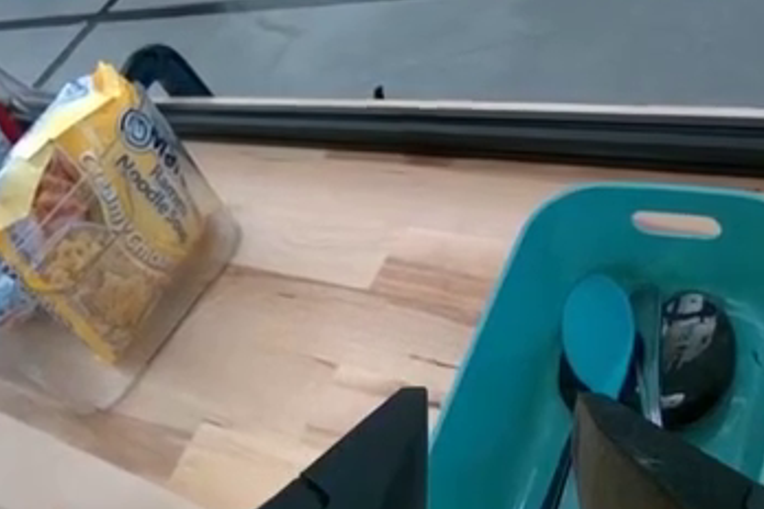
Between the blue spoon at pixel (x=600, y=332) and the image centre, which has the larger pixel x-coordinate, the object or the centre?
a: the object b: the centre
a
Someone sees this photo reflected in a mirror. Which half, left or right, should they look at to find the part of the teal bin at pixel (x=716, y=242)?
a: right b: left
b
